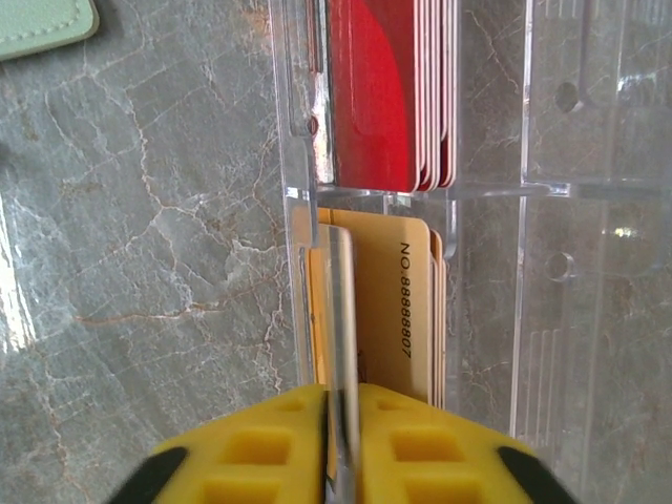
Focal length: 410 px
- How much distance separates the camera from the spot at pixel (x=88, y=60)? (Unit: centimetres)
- 11.0 centimetres.
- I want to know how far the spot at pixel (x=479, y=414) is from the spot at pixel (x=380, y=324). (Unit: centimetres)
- 8.8 centimetres.
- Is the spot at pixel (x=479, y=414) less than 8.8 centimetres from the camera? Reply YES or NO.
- NO.
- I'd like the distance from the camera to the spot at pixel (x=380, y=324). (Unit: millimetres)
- 91 millimetres.
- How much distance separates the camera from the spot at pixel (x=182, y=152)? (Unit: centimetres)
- 11.9 centimetres.
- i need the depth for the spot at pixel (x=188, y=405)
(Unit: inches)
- 5.3 inches.
